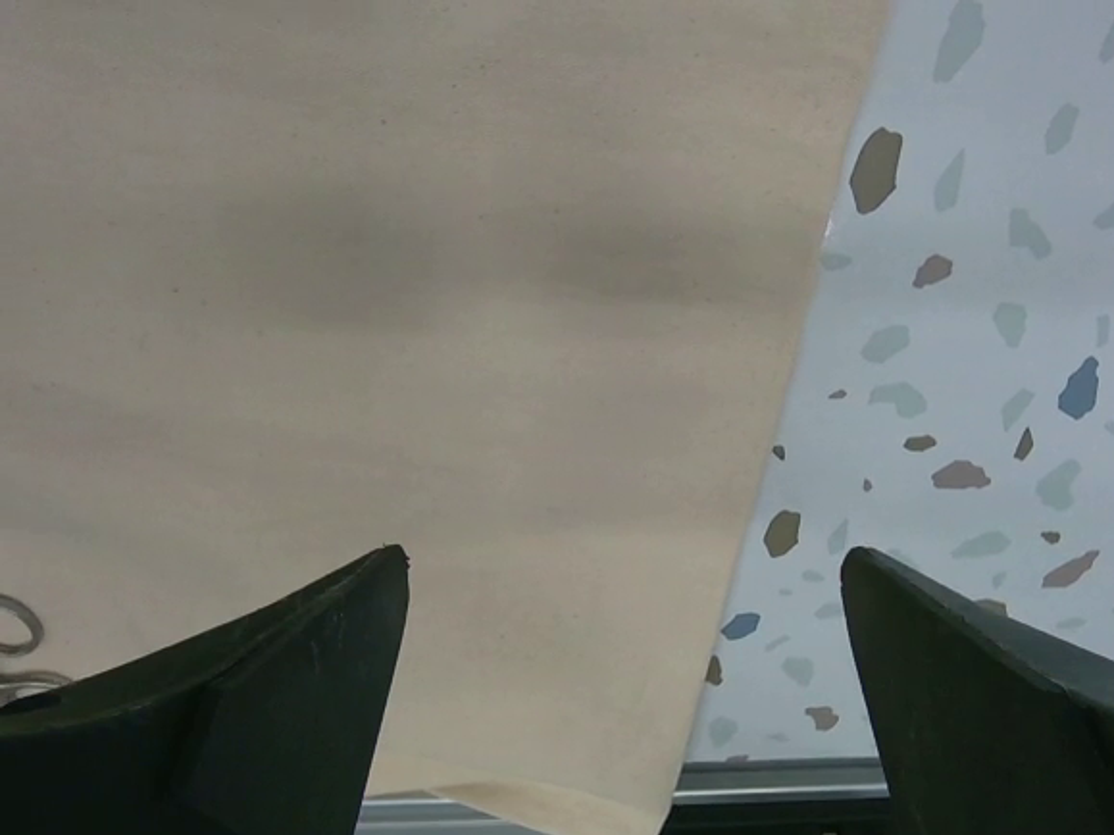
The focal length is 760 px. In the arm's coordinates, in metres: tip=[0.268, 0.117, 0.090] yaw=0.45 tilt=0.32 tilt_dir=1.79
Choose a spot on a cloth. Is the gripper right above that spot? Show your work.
Cloth: pixel (447, 279)
Going straight down, the gripper lands at: (604, 385)
Offset right in the image ≈ -0.040 m
Offset up in the image ≈ 0.032 m
Image right, in the arm's axes = (cos(yaw), sin(yaw)) = (cos(0.45), sin(0.45)) = (0.900, 0.435)
Image up, in the arm's axes = (-sin(yaw), cos(yaw)) = (-0.435, 0.900)
Move = offset right * image right + offset up * image up = -0.040 * (0.900, 0.435) + 0.032 * (-0.435, 0.900) = (-0.050, 0.011) m
New position = tip + move = (0.268, 0.117) + (-0.050, 0.011) = (0.218, 0.128) m
Distance to move = sqrt((-0.050)^2 + 0.011^2) = 0.051 m
Lined up (within 0.02 m)? 0.051 >= 0.02, so no
